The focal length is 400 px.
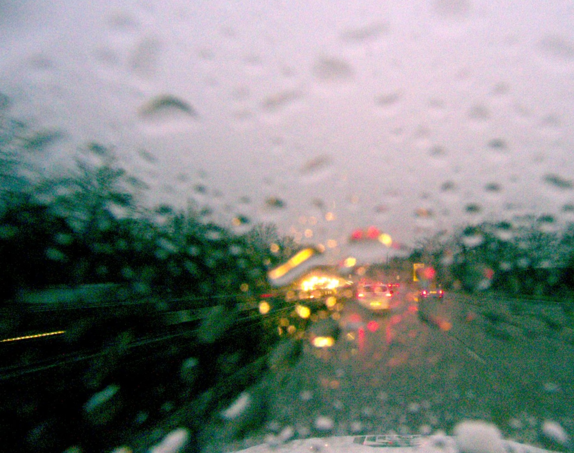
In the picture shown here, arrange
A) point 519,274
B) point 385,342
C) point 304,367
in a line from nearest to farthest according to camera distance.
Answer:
point 304,367, point 385,342, point 519,274

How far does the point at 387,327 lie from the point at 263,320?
884cm

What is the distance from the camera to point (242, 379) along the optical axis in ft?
21.5

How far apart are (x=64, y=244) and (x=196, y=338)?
31856 mm

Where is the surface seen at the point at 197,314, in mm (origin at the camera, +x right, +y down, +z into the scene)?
(-1659, 1727, 8324)

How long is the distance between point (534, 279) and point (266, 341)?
152ft

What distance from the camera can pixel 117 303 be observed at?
5.77 m

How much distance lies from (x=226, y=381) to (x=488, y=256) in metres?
59.2

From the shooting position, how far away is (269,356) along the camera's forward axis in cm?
830

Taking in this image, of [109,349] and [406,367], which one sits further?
[406,367]

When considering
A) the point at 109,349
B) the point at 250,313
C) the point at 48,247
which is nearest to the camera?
the point at 109,349

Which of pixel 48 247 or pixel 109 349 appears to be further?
pixel 48 247

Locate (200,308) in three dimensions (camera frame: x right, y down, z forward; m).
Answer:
(-1.62, 1.64, 8.45)

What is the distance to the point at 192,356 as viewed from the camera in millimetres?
8042

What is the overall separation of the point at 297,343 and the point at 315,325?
11.4ft

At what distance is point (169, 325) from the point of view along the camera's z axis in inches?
285

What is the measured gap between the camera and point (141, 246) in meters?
39.8

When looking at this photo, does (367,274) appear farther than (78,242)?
No

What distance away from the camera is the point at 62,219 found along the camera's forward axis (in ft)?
108

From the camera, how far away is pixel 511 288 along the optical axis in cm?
4734

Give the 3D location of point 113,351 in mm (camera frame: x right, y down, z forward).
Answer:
(-1980, 1487, 5240)

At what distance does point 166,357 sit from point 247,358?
5.81 ft

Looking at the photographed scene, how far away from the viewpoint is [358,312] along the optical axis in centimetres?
1814
